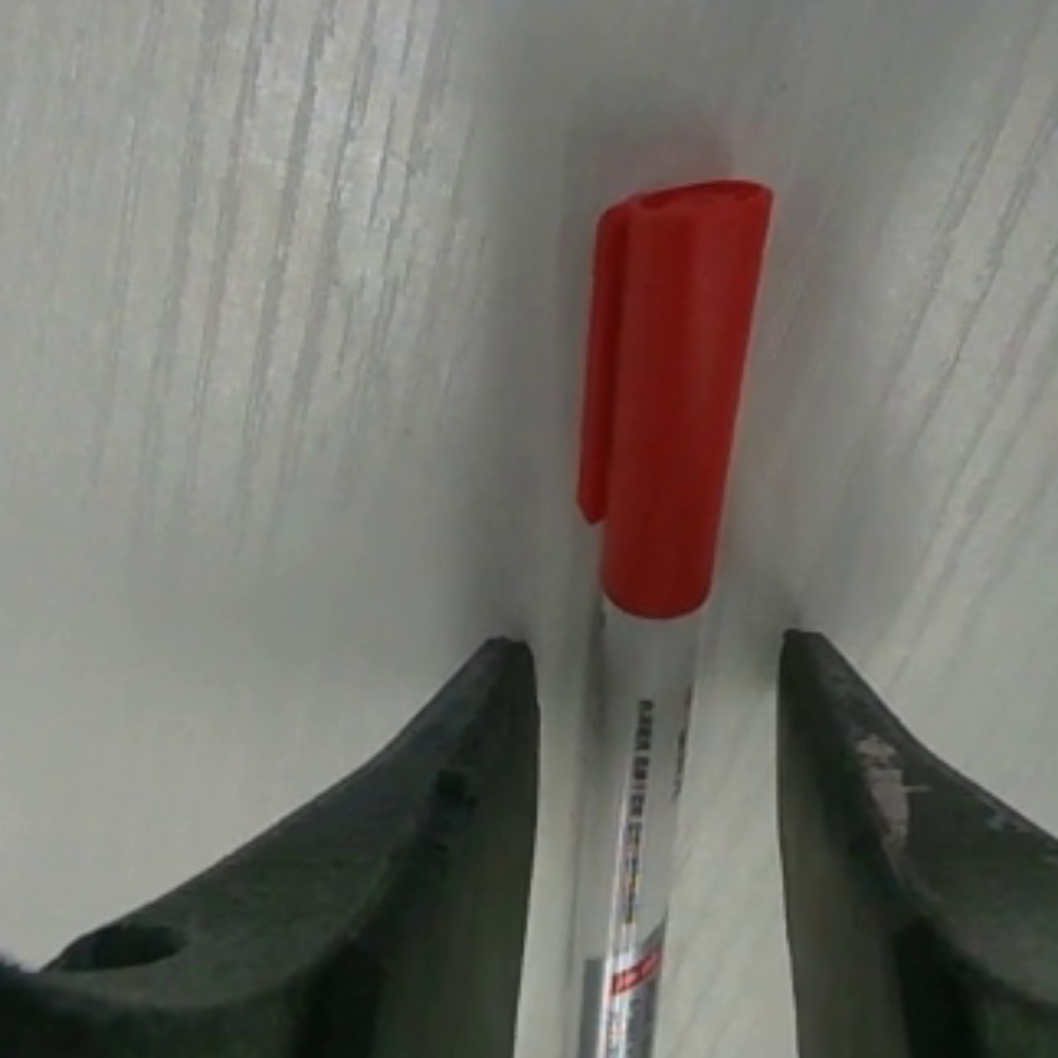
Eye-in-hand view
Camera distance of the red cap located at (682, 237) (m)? about 0.119 m
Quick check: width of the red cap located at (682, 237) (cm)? about 1.4 cm
